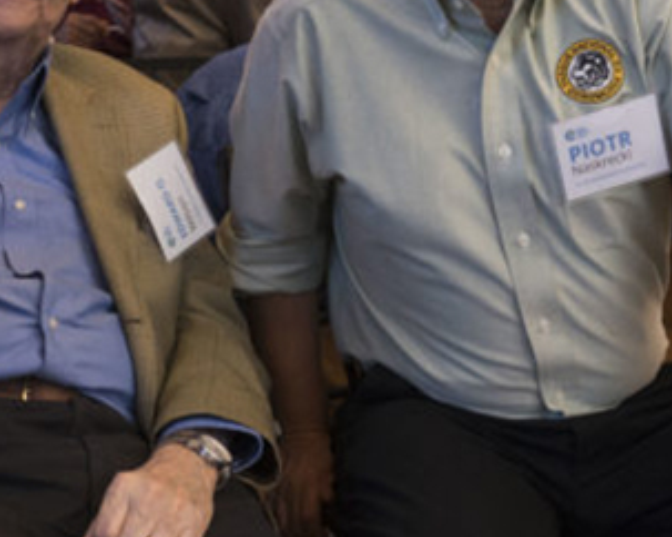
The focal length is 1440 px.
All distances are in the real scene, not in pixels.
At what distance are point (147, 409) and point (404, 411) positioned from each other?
30 centimetres

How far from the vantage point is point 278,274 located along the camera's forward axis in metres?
1.80

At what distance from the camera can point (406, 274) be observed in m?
1.70

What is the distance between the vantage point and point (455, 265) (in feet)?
5.50

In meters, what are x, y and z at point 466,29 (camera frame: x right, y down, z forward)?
(0.16, -0.28, 1.71)

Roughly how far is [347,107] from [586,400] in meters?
0.44

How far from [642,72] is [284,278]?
1.64ft

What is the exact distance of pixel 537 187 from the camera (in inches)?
66.1

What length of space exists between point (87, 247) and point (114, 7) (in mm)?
2295

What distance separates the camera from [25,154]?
167 centimetres

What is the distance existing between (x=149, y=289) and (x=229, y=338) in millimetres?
115

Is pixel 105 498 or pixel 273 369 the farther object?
pixel 273 369

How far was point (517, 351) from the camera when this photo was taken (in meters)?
1.69

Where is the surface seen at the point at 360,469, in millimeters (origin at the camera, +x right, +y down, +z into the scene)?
(27, 227, 1661)

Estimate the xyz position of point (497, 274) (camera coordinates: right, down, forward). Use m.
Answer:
(0.19, 0.01, 1.67)

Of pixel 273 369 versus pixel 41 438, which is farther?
pixel 273 369

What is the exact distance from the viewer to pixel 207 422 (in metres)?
1.60

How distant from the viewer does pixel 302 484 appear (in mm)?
1748

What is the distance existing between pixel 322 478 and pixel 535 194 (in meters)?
0.43

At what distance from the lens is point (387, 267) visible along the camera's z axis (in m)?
1.72
